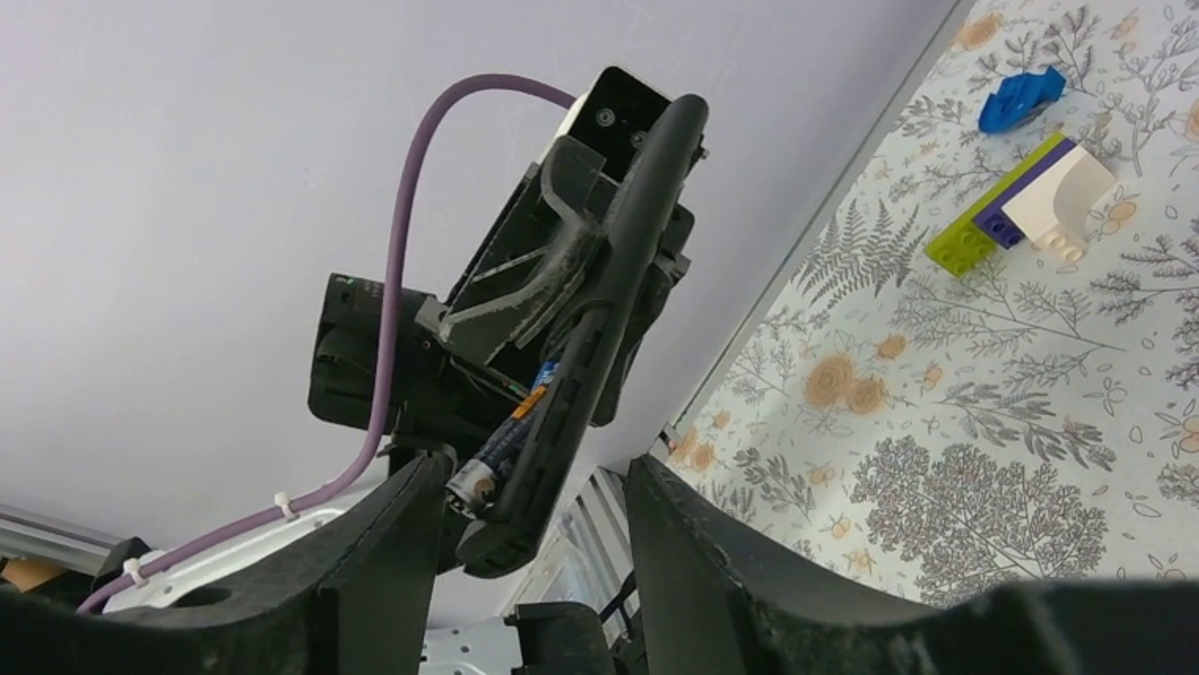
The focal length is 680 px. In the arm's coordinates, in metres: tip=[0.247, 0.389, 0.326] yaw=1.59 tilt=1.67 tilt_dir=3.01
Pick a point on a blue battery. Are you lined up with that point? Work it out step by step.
Blue battery: at (509, 445)
Going straight down, the gripper lands at: (533, 469)
Offset right in the image ≈ -0.001 m
Offset up in the image ≈ 0.005 m
Image right, in the arm's axes = (cos(yaw), sin(yaw)) = (cos(1.59), sin(1.59)) = (-0.019, 1.000)
Image up, in the arm's axes = (-sin(yaw), cos(yaw)) = (-1.000, -0.019)
Move = offset right · image right + offset up · image up = -0.001 · (-0.019, 1.000) + 0.005 · (-1.000, -0.019) = (-0.005, -0.001) m
New position = tip + move = (0.247, 0.389) + (-0.005, -0.001) = (0.242, 0.388) m
Length of the move = √((-0.005)² + (-0.001)²) = 0.005 m
Lined up (within 0.02 m)? 0.005 < 0.02, so yes
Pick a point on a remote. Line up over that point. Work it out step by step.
Remote: at (605, 316)
Going straight down, the gripper lands at: (533, 469)
Offset right in the image ≈ 0.026 m
Offset up in the image ≈ 0.032 m
Image right, in the arm's axes = (cos(yaw), sin(yaw)) = (cos(1.59), sin(1.59)) = (-0.019, 1.000)
Image up, in the arm's axes = (-sin(yaw), cos(yaw)) = (-1.000, -0.019)
Move = offset right · image right + offset up · image up = 0.026 · (-0.019, 1.000) + 0.032 · (-1.000, -0.019) = (-0.032, 0.025) m
New position = tip + move = (0.247, 0.389) + (-0.032, 0.025) = (0.215, 0.414) m
Length of the move = √((-0.032)² + 0.025²) = 0.041 m
Lined up before the move (within 0.02 m)? 0.041 ≥ 0.02, so no
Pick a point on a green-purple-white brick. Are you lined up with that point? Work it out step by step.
Green-purple-white brick: at (1029, 199)
Going straight down, the gripper lands at: (533, 469)
Offset right in the image ≈ 0.100 m
Offset up in the image ≈ 0.272 m
Image right, in the arm's axes = (cos(yaw), sin(yaw)) = (cos(1.59), sin(1.59)) = (-0.019, 1.000)
Image up, in the arm's axes = (-sin(yaw), cos(yaw)) = (-1.000, -0.019)
Move = offset right · image right + offset up · image up = 0.100 · (-0.019, 1.000) + 0.272 · (-1.000, -0.019) = (-0.274, 0.095) m
New position = tip + move = (0.247, 0.389) + (-0.274, 0.095) = (-0.027, 0.484) m
Length of the move = √((-0.274)² + 0.095²) = 0.290 m
Lined up (within 0.02 m)? 0.290 ≥ 0.02, so no
